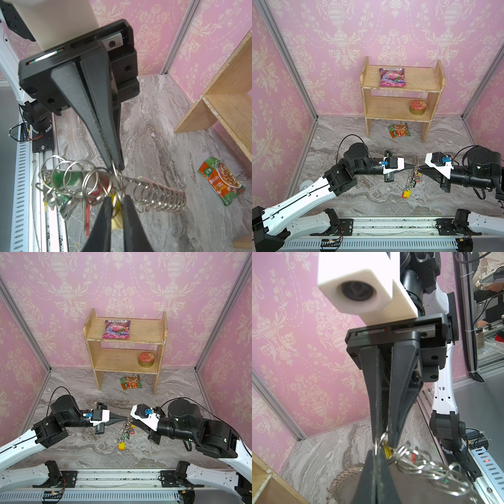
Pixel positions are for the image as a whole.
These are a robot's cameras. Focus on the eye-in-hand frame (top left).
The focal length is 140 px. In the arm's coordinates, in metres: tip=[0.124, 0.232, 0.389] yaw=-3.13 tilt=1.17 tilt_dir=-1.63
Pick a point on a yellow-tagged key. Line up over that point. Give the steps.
Yellow-tagged key: at (116, 210)
Going straight down, the gripper lands at: (91, 237)
Error right in the image ≈ 0.001 m
Error up in the image ≈ -0.004 m
Image right, in the arm's axes = (cos(yaw), sin(yaw)) = (cos(-3.13), sin(-3.13)) = (-1.000, -0.012)
Image up, in the arm's axes = (-sin(yaw), cos(yaw)) = (0.012, -1.000)
Move = error right · image right + error up · image up = 0.001 · (-1.000, -0.012) + (-0.004) · (0.012, -1.000) = (-0.001, 0.004) m
New position = tip + move = (0.124, 0.232) + (-0.001, 0.004) = (0.123, 0.236) m
Length of the move = √((-0.001)² + 0.004²) = 0.004 m
Lined up already (within 0.02 m)? 0.004 < 0.02, so yes
